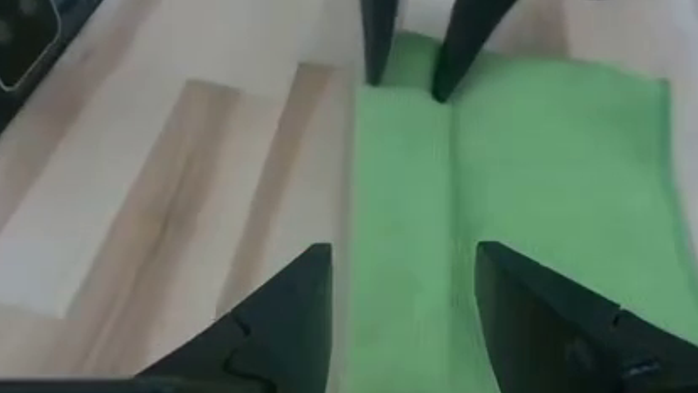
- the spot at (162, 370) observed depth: 5.9 centimeters
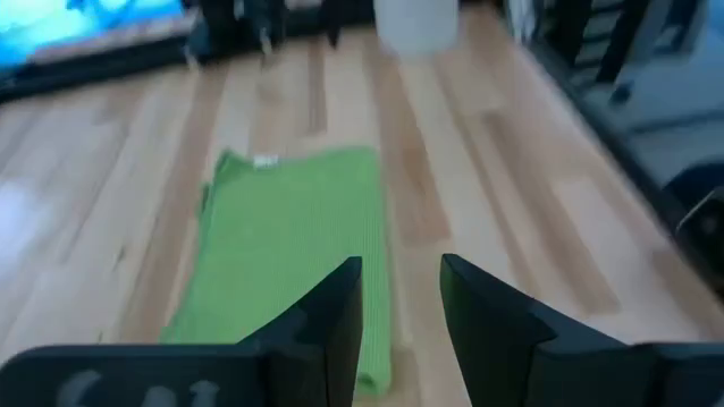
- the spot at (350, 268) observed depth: 9.5 centimeters
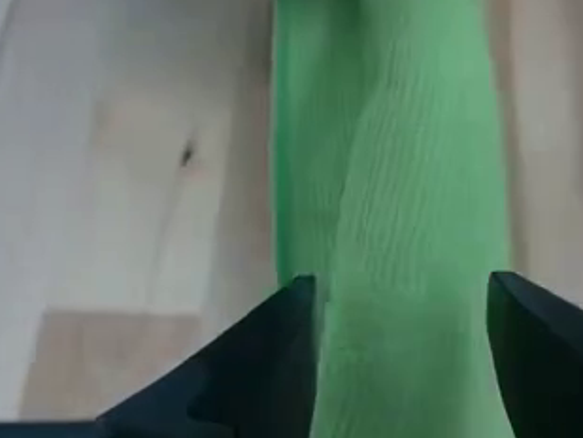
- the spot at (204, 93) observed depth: 20.9 centimeters
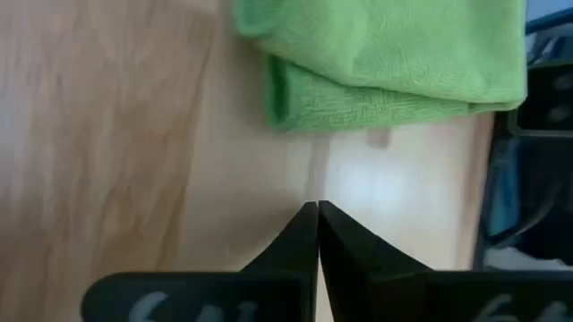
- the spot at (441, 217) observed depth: 17.6 centimeters
